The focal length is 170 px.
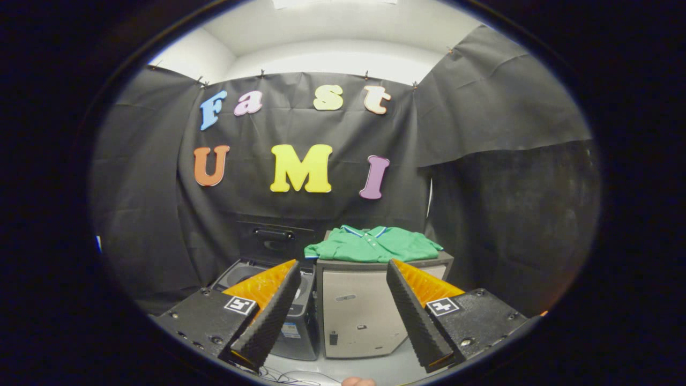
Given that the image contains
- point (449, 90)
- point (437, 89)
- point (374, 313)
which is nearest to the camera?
point (374, 313)

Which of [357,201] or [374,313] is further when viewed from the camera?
[357,201]

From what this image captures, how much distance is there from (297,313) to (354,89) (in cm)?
140.0

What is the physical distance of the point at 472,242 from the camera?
2.055ft

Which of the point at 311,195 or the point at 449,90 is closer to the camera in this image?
the point at 449,90

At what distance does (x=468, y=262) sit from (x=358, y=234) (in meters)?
0.608

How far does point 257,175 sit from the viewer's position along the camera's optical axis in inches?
36.58

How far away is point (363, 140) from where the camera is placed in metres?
0.985

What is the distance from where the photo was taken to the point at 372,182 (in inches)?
39.87

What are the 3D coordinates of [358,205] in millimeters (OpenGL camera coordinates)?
(65, -68, -1029)

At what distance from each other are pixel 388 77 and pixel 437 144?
2.439 feet

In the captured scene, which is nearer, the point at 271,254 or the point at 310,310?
the point at 310,310

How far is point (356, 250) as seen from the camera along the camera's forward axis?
0.470 metres

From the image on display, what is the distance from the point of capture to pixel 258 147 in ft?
2.990

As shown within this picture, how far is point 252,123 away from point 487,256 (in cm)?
153.6

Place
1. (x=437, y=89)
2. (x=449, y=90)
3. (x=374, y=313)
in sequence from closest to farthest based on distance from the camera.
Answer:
(x=374, y=313), (x=449, y=90), (x=437, y=89)

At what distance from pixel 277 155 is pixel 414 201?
0.879 metres

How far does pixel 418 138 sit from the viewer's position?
3.203ft

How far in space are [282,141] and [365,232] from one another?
0.753 meters

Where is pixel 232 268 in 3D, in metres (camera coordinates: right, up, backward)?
(-0.522, -0.381, -0.581)

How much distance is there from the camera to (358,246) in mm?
491

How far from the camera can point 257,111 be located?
0.885 metres

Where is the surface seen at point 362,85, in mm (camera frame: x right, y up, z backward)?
(97, 872, -954)
